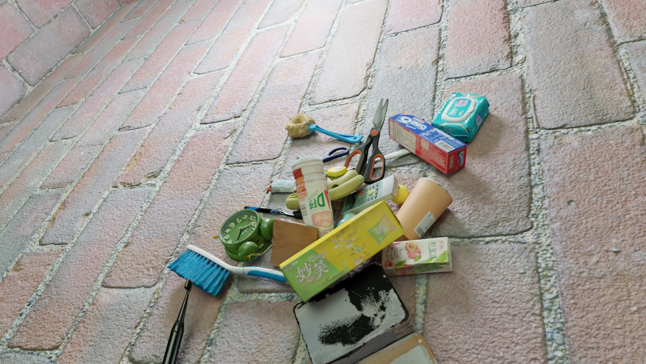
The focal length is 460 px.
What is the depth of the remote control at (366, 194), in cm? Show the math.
Edges: (341, 208), (398, 184)
Actual span parallel to the image plane ≈ 13.0 cm
Span in the image = √((398 − 341)² + (208 − 184)²) = 62 px
Depth = focal length × actual span / span in the image = 460 × 13.0 / 62 = 96.5 cm
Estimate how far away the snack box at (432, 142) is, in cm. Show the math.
Edges: (388, 121), (465, 164)
Actual span parallel to the image plane ≈ 19.6 cm
Span in the image = √((465 − 388)² + (164 − 121)²) = 88 px
Depth = focal length × actual span / span in the image = 460 × 19.6 / 88 = 102.5 cm
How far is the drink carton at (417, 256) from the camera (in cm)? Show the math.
Edges: (381, 259), (451, 254)
Actual span parallel to the image plane ≈ 12.6 cm
Span in the image = √((451 − 381)² + (259 − 254)²) = 70 px
Depth = focal length × actual span / span in the image = 460 × 12.6 / 70 = 82.8 cm
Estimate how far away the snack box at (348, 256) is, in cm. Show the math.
Edges: (290, 285), (396, 216)
Actual span parallel to the image plane ≈ 22.6 cm
Span in the image = √((396 − 290)² + (285 − 216)²) = 126 px
Depth = focal length × actual span / span in the image = 460 × 22.6 / 126 = 82.5 cm
